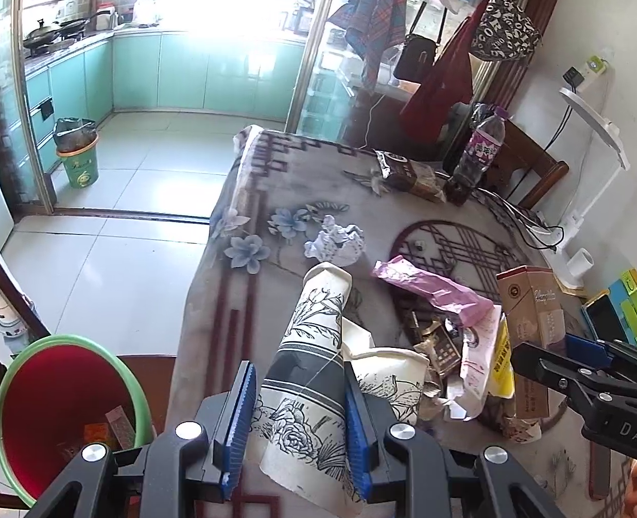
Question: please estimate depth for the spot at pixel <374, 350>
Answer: approx. 5.1 in

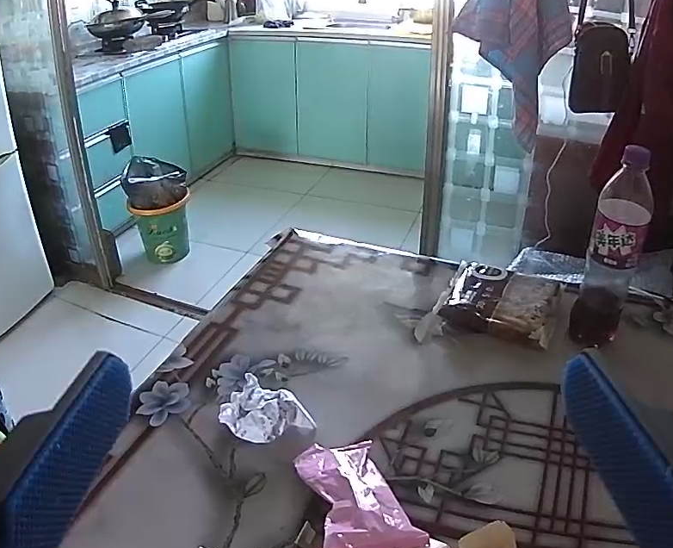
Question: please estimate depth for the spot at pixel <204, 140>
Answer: approx. 110.5 in

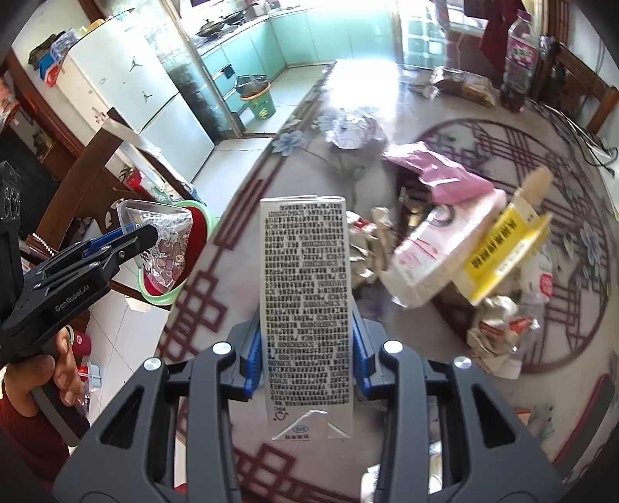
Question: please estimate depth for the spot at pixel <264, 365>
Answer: approx. 3.4 in

